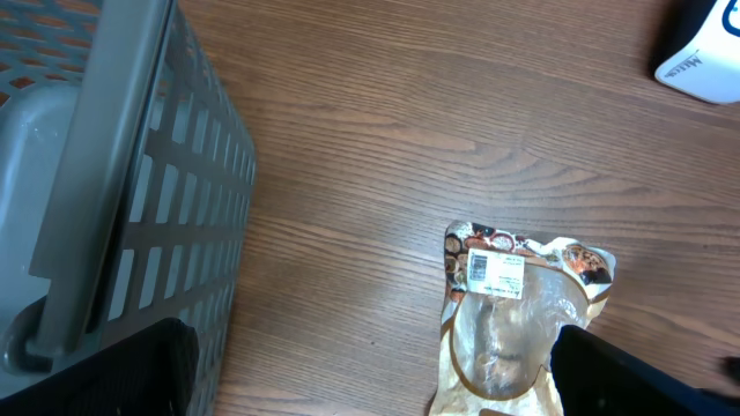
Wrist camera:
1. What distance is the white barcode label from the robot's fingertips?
0.268 meters
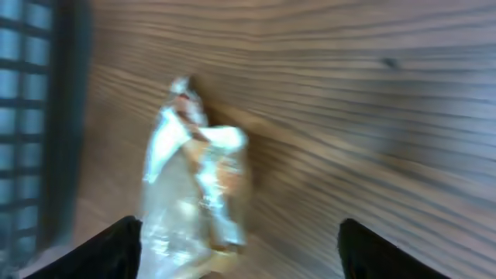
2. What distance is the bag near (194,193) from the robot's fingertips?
0.067 meters
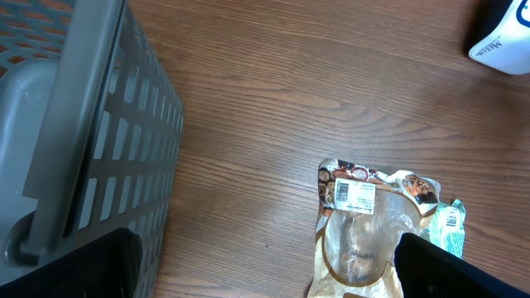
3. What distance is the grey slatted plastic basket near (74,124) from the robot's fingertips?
0.084 meters
